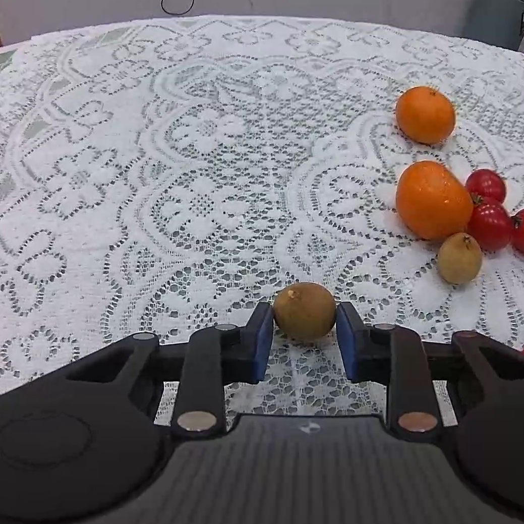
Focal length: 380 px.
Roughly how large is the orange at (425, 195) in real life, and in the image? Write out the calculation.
True size ≈ 4.6 cm
Opposite edges: (404, 171), (458, 232)
Size in the image = sqrt((458 - 404)^2 + (232 - 171)^2) = 81 px
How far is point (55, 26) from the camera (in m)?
1.140
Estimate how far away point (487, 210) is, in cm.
20.6
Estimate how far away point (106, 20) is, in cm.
118.7
